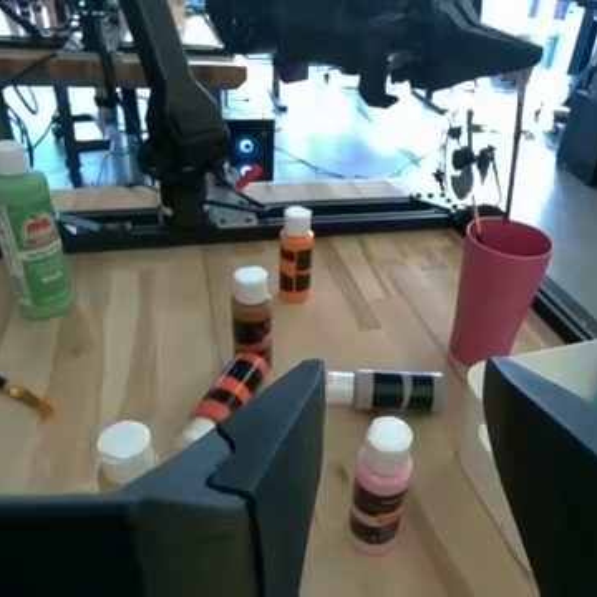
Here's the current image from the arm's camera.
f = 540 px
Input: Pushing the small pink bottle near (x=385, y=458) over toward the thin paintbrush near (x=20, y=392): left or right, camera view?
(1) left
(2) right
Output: 1
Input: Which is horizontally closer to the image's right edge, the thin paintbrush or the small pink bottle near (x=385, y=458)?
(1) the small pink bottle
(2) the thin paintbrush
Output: 1
